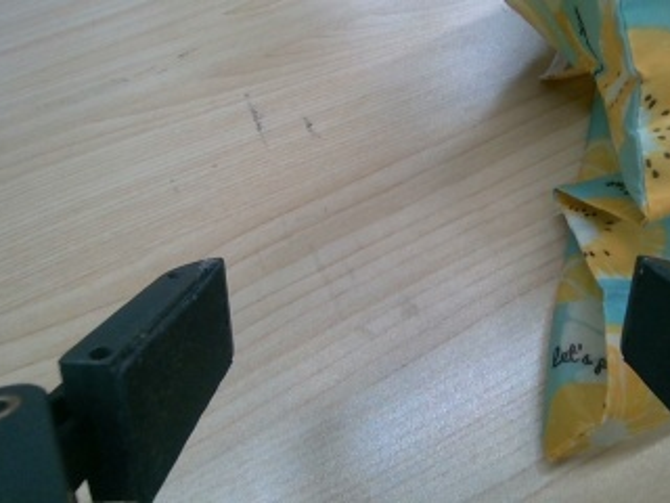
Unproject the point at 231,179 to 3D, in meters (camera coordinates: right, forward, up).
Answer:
(-0.043, 0.194, 0.030)

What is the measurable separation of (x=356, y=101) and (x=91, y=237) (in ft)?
0.41

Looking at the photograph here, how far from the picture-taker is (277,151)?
0.649 ft

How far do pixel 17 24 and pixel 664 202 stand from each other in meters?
0.37

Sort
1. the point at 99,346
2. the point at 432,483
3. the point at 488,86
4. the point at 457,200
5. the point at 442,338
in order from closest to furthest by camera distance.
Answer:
the point at 99,346, the point at 432,483, the point at 442,338, the point at 457,200, the point at 488,86

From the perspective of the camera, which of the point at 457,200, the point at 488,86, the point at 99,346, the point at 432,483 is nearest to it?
the point at 99,346

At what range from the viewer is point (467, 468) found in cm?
11.9

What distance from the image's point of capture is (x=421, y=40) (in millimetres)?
223

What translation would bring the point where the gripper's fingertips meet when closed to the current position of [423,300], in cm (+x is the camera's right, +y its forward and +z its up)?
(0.9, 3.7, -1.0)

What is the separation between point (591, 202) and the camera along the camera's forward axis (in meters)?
0.14

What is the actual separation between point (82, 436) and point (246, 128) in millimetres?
167

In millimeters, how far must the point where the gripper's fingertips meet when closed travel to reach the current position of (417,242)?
51

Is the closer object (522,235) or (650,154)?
(650,154)

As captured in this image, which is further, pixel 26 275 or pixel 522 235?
pixel 26 275

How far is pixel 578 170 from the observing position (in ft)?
0.54

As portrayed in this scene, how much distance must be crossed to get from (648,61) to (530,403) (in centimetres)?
10.2

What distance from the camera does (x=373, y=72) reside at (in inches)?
8.50

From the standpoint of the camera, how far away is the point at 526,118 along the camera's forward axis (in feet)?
0.60

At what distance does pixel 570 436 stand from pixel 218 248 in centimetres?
13.1

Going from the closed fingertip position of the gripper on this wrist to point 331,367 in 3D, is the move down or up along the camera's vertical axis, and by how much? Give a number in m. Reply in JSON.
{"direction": "down", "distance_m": 0.030}

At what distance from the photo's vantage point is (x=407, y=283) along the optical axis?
15.2cm

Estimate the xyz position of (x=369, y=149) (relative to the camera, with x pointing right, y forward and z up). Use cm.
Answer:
(1.5, 18.9, 4.2)

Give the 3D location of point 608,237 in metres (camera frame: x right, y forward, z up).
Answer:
(0.087, 0.136, 0.004)

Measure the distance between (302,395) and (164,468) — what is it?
6.8 centimetres

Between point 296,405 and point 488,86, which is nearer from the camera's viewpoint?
point 296,405

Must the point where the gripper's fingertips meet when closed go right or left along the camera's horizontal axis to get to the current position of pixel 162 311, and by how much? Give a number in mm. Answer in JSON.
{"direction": "left", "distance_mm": 48}

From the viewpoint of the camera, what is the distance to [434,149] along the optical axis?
18.2 centimetres
